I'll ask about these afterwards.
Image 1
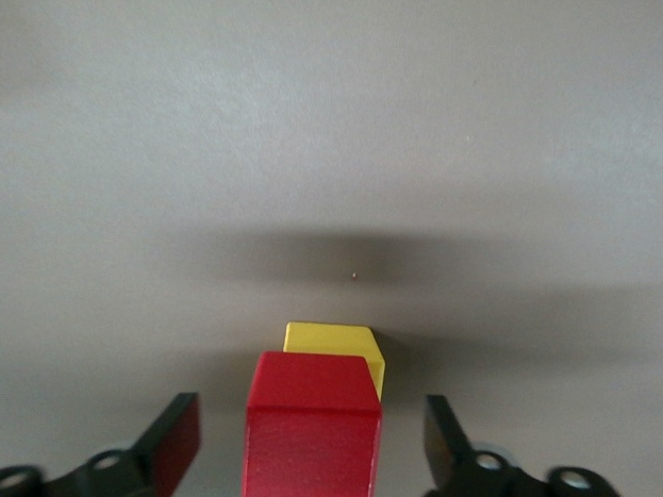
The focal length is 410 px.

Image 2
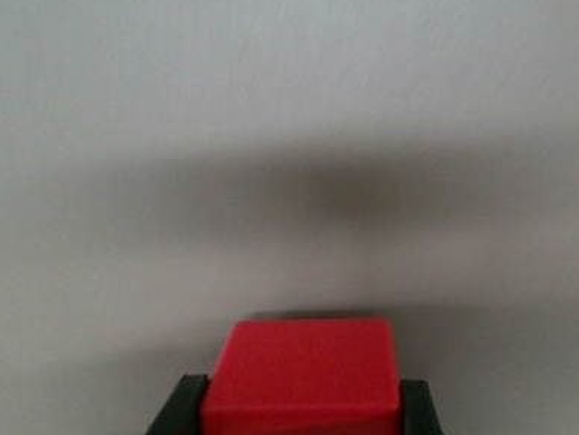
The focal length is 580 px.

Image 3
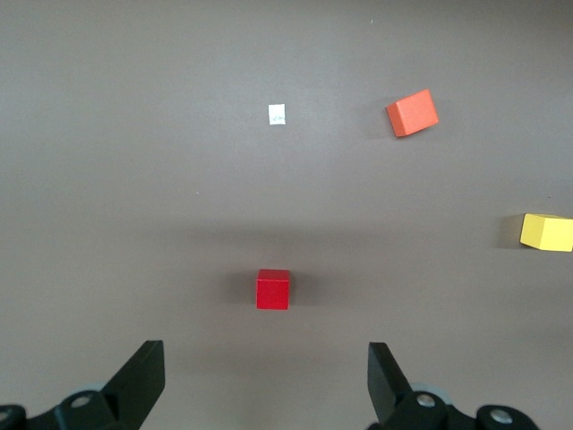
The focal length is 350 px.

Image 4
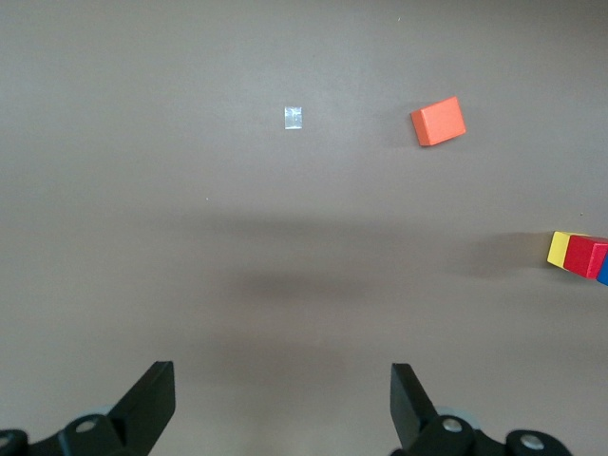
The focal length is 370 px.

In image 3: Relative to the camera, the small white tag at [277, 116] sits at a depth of 0.523 m.
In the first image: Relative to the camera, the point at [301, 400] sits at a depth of 0.154 m.
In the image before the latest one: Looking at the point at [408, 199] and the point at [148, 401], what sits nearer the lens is the point at [148, 401].
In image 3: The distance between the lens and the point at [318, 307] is 0.577 m.
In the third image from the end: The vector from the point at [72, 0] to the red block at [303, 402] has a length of 0.131 m.
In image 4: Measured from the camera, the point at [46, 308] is 0.581 m away.
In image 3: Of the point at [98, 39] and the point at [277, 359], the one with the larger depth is the point at [277, 359].
